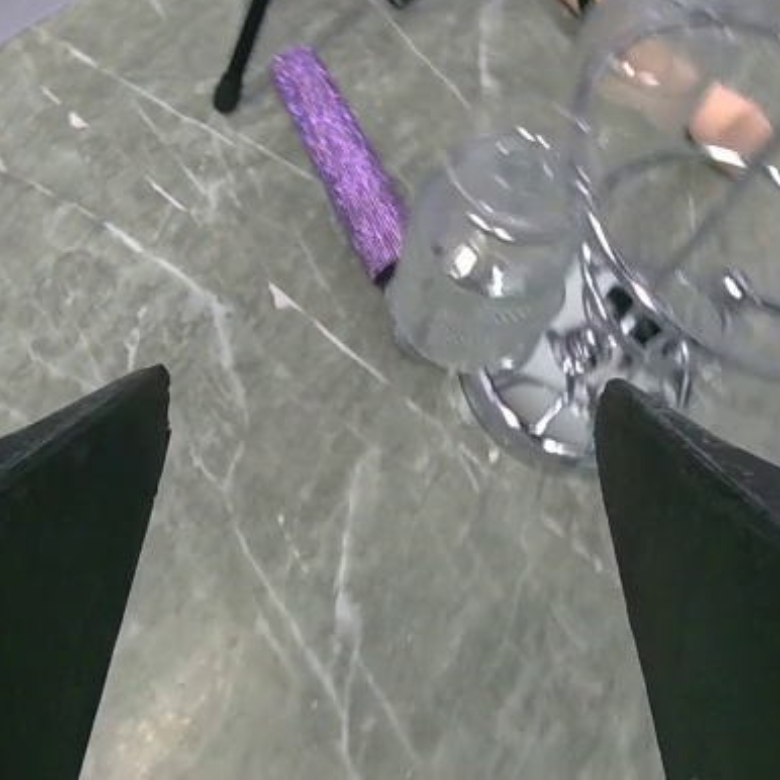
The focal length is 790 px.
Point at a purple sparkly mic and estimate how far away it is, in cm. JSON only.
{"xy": [362, 192], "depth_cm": 49.8}
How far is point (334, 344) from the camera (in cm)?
48.9
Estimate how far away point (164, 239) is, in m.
0.51
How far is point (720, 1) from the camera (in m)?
0.32
